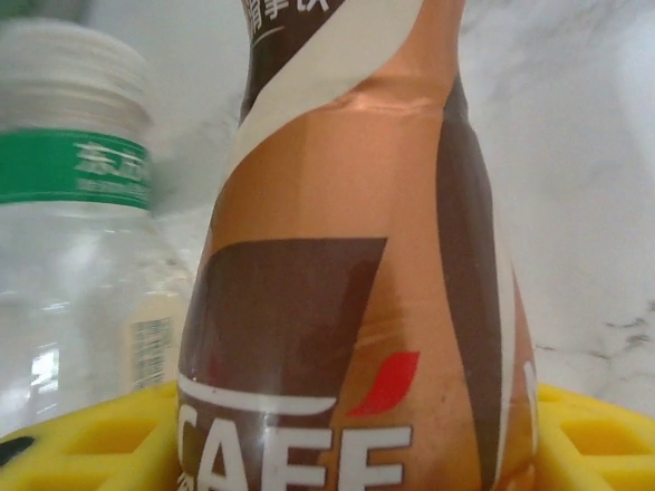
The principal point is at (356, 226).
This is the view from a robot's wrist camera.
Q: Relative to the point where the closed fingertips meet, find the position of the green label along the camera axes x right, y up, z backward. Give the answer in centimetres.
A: [-7.7, 5.1, -1.5]
